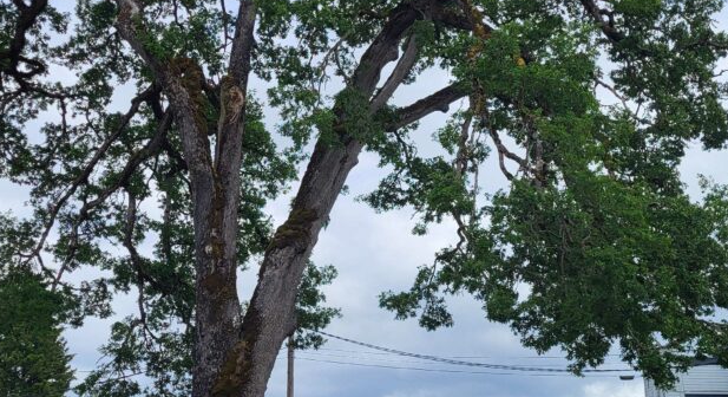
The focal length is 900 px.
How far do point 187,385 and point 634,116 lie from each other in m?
9.69

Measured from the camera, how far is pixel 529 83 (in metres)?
11.8

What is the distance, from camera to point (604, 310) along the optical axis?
36.8 ft

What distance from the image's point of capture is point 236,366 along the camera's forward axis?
1153 cm

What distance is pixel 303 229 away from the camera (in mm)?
12728

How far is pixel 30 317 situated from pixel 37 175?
12.0 feet

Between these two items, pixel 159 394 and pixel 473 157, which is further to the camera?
pixel 159 394

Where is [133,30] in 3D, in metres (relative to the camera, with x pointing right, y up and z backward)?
(-3.66, 2.68, -14.03)

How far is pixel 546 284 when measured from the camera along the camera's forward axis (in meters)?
11.7

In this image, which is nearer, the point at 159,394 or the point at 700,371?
the point at 159,394

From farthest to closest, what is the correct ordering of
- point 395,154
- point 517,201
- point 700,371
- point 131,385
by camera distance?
point 700,371
point 131,385
point 395,154
point 517,201

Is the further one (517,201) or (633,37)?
(633,37)

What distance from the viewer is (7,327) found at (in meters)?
15.0

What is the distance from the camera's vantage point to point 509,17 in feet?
48.5

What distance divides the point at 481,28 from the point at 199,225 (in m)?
5.06

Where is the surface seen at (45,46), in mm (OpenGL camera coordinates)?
(-6089, 2901, -16811)

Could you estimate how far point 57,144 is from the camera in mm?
17456

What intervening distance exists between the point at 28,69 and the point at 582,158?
1099 centimetres

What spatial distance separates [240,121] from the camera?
1368 cm

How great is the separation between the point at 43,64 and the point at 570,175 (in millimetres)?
10732

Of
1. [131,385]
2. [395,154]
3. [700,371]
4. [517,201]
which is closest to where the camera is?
[517,201]

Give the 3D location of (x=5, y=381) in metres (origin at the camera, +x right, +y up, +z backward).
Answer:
(-22.35, -11.33, -55.58)

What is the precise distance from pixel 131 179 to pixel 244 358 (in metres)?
6.34
